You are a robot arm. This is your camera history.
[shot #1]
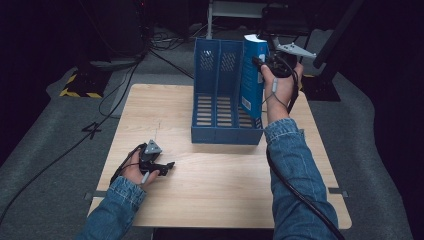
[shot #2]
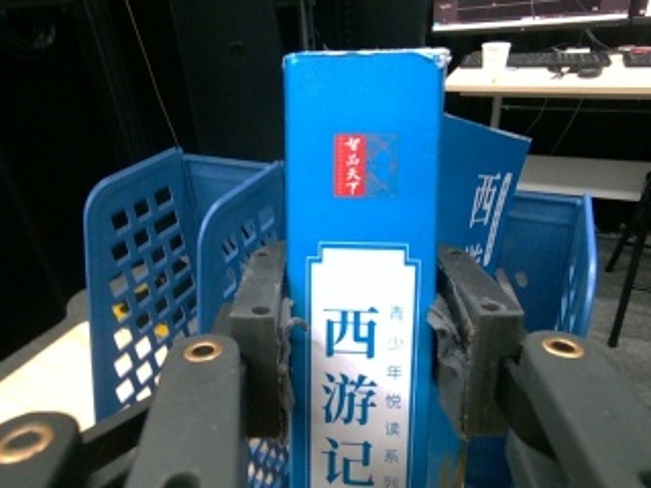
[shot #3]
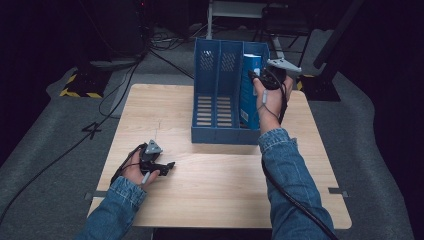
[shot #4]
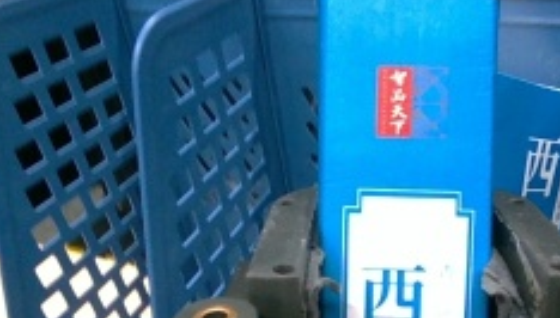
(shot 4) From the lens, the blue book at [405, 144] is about 8.5 cm away.
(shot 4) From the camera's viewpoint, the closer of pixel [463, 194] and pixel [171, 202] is pixel [463, 194].
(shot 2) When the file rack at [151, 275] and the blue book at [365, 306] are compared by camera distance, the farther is the file rack.
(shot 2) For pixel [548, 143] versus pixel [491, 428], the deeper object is pixel [548, 143].
